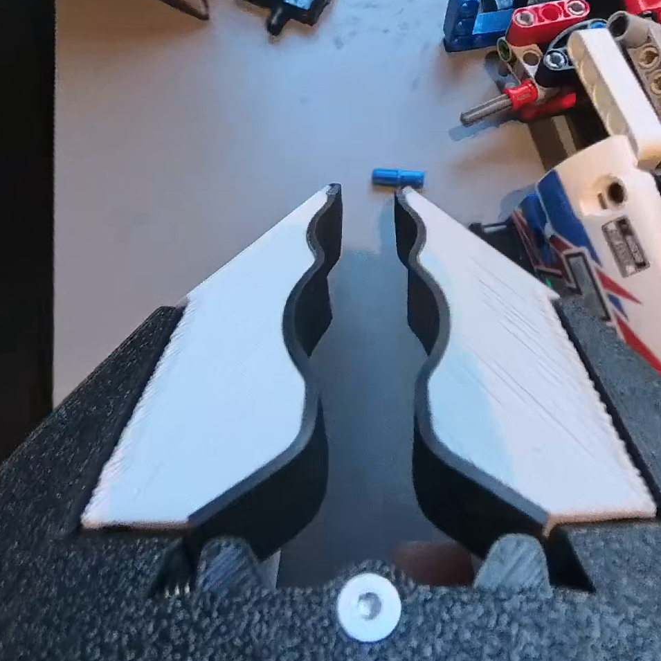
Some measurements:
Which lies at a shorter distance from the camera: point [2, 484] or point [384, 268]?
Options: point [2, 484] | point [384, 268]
point [2, 484]
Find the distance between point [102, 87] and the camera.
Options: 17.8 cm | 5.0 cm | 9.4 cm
17.8 cm
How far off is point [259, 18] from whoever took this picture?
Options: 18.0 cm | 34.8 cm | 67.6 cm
18.0 cm
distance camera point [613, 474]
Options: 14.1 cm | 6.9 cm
6.9 cm
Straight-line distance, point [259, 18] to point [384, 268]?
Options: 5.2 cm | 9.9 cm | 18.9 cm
9.9 cm
